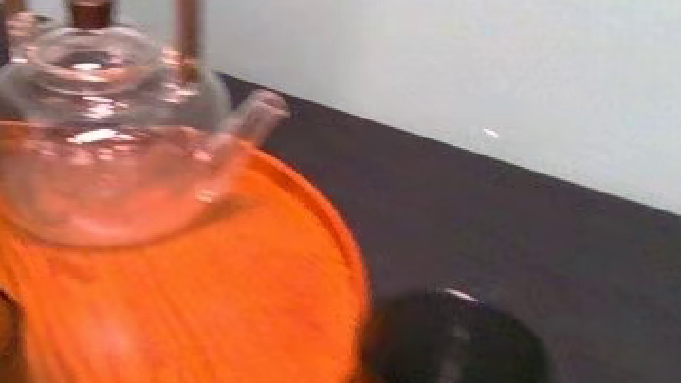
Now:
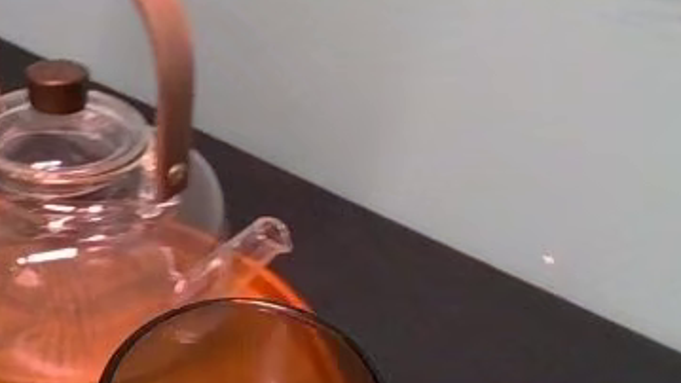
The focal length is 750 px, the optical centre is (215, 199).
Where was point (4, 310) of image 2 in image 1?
[64, 184]
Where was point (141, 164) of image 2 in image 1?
[159, 62]
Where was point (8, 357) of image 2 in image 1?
[70, 223]
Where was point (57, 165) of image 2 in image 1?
[95, 67]
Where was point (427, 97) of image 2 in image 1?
[382, 10]
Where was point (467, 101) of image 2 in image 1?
[414, 9]
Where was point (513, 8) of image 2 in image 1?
out of view
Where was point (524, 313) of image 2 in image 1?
[472, 175]
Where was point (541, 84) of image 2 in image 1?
out of view
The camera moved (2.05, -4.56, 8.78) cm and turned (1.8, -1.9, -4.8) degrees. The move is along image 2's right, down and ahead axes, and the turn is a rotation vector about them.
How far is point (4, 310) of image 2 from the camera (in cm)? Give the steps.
Match in image 1: (64, 184)
Lens distortion: small
Corrected for the turn = (64, 184) rotated by (-1.8, 1.9, 4.8) degrees = (91, 196)
Disparity in y = 196 - 310 = -114 px
Pixels from centre = 196 - 199 = -3 px
Depth = (focal length * move down - pixels from centre * move ahead) / disparity = (750 * (-4.56) - (-3) * 8.78) / (-114) = (-3420 - (-26.34)) / (-114) = -3393.66 / (-114) = 29.8 cm
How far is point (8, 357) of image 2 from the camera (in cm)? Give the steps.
Match in image 1: (70, 223)
Lens distortion: small
Corrected for the turn = (70, 223) rotated by (-1.8, 1.9, 4.8) degrees = (93, 235)
Disparity in y = 235 - 357 = -122 px
Pixels from centre = 235 - 199 = 36 px
Depth = (focal length * move down - pixels from centre * move ahead) / disparity = (750 * (-4.56) - 36 * 8.78) / (-122) = (-3420 - 316.08) / (-122) = -3736.08 / (-122) = 30.6 cm
